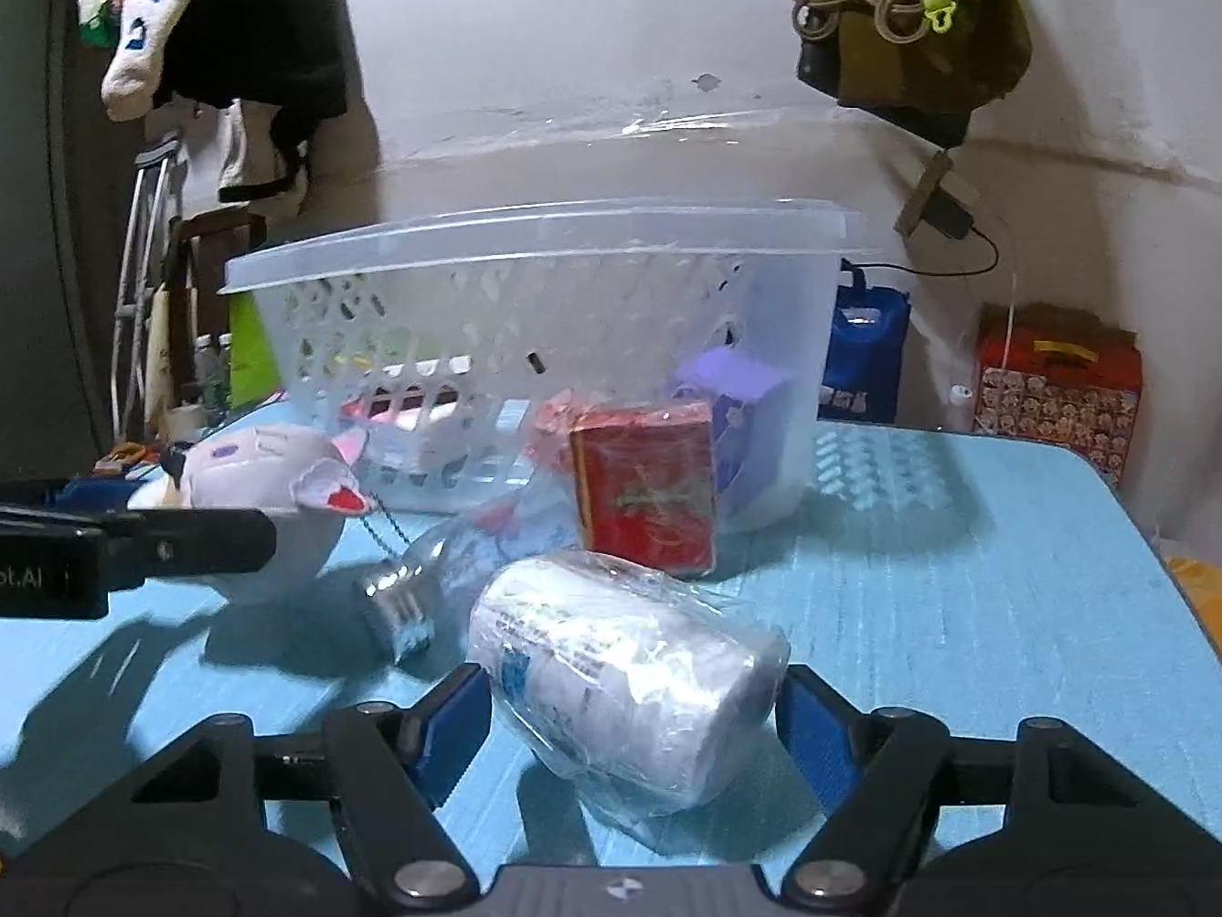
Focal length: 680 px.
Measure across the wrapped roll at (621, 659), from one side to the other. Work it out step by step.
True span ~ 4.8 cm
Opposite edges: (569, 776), (660, 573)
Span in the image = sqrt((660 - 569)**2 + (776 - 573)**2) = 222 px
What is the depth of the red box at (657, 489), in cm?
23.5
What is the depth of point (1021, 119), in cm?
71.6
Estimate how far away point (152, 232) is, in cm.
123.7
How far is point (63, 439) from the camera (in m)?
1.754
